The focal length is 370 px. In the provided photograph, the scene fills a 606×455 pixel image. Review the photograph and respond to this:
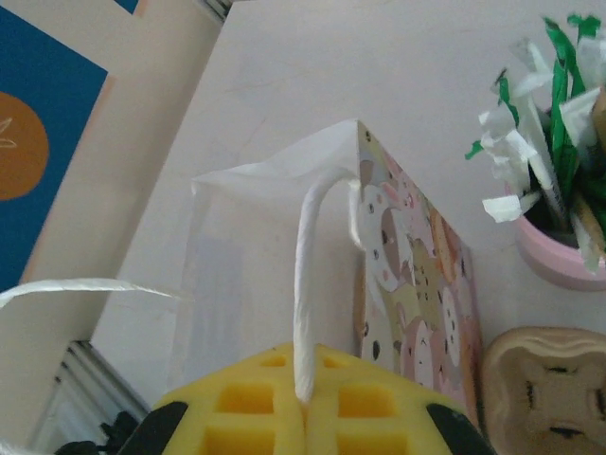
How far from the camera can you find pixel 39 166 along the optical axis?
590 mm

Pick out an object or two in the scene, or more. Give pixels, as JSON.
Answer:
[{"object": "white handle", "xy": [308, 238]}]

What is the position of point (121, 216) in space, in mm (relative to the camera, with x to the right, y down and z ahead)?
(-349, -21, 721)

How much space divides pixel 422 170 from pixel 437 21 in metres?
0.199

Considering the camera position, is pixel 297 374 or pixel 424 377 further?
pixel 424 377

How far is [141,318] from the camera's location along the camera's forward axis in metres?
0.626

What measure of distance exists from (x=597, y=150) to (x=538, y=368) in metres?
0.177

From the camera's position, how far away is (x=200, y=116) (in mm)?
678

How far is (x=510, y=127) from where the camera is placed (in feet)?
0.573

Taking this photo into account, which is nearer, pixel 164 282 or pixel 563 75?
pixel 563 75

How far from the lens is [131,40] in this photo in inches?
25.50

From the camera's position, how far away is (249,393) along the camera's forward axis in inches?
2.83

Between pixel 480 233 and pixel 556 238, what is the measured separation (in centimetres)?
11.3

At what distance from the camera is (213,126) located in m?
0.649

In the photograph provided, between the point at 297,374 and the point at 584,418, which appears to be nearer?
the point at 297,374

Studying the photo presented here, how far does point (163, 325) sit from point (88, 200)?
10.70 inches

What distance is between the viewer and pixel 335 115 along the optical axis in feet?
1.688

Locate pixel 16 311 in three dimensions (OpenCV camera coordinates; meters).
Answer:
(-0.481, 0.142, 0.622)
